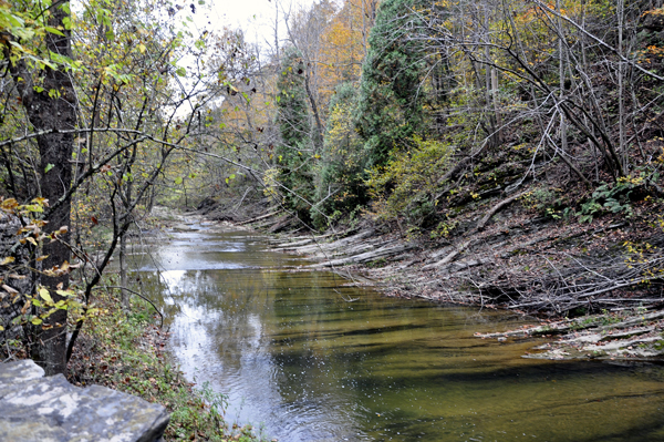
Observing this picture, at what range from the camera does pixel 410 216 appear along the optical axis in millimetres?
14031

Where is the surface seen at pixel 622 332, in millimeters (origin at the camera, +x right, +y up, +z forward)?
(4841, -1863, 6242)

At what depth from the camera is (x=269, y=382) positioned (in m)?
6.02

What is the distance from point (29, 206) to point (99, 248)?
6079mm

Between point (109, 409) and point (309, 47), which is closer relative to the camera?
point (109, 409)

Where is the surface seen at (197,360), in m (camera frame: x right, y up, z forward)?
(-2.49, -2.59, 6.95)

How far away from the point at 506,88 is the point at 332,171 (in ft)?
27.8

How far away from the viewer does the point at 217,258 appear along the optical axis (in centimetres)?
1744

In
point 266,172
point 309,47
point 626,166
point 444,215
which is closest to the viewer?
point 266,172

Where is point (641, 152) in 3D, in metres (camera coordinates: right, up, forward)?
(7.35, 1.63, 8.90)

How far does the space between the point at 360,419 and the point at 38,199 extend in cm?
428

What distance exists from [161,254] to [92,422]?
17519 mm

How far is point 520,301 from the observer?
347 inches

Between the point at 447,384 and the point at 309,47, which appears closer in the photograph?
the point at 447,384

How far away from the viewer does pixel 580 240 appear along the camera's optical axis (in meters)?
8.94

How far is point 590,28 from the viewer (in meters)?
11.0

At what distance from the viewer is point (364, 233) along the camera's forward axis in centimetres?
1661

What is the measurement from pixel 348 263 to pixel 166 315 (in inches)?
276

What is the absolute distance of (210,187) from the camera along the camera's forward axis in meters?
7.05

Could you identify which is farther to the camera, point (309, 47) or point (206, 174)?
point (309, 47)

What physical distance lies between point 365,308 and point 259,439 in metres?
5.67

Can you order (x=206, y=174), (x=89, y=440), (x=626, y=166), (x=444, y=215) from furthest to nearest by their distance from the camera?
(x=444, y=215)
(x=626, y=166)
(x=206, y=174)
(x=89, y=440)

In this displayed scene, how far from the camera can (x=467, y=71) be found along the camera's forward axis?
17094 millimetres
